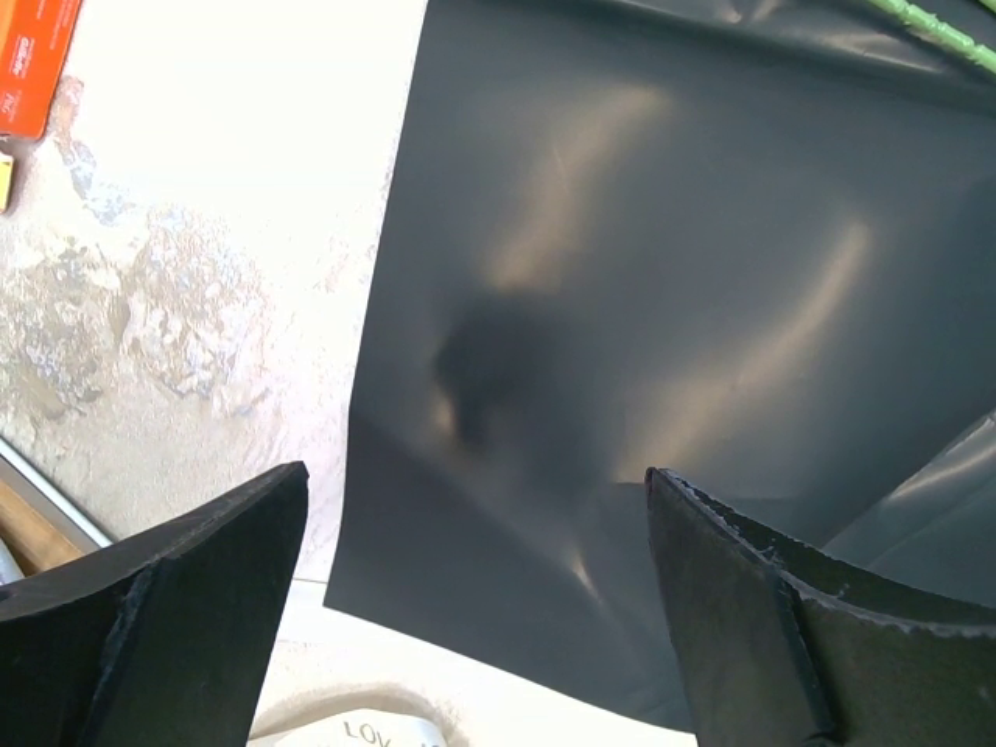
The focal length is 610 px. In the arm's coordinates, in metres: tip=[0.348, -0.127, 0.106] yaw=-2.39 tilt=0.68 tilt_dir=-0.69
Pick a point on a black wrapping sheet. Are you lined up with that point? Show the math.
Black wrapping sheet: pixel (690, 237)
Where the gripper would land if lowered vertically: (507, 402)
Gap right in the image ≈ 0.066 m
Gap up in the image ≈ 0.063 m
Image right, in the arm's axes = (cos(yaw), sin(yaw)) = (cos(-2.39), sin(-2.39)) = (-0.731, -0.683)
Image up, in the arm's axes = (-sin(yaw), cos(yaw)) = (0.683, -0.731)
Move = gap right × image right + gap up × image up = 0.066 × (-0.731, -0.683) + 0.063 × (0.683, -0.731) = (-0.005, -0.091) m
Target = tip + move = (0.348, -0.127) + (-0.005, -0.091) = (0.343, -0.218) m
Distance to move = √((-0.005)² + (-0.091)²) = 0.091 m
Lined up (within 0.02 m)? 0.091 ≥ 0.02, so no
